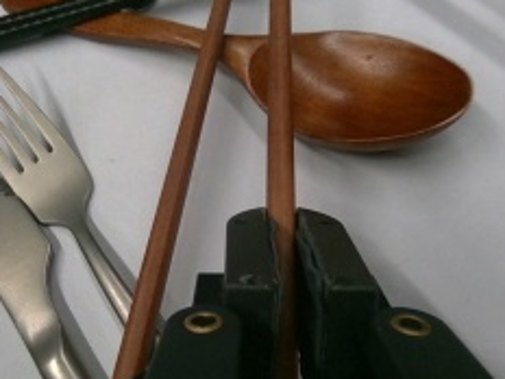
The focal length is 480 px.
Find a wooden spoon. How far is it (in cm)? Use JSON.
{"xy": [382, 92], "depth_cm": 13.5}
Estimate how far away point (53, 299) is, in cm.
13.7
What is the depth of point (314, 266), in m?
0.080
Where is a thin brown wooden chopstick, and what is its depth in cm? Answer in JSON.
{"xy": [136, 351], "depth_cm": 9.1}
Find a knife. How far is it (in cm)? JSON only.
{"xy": [7, 238], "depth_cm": 14.6}
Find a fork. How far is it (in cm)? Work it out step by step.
Pixel: (48, 175)
Edge pixels: (24, 203), (80, 158)
Span in the image = sqrt((80 - 24)**2 + (203 - 158)**2) = 72 px
Physical span ~ 2.3 cm
Depth = focal length * physical span / span in the image = 480 * 2.3 / 72 = 15.3 cm
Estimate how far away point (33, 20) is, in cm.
17.9
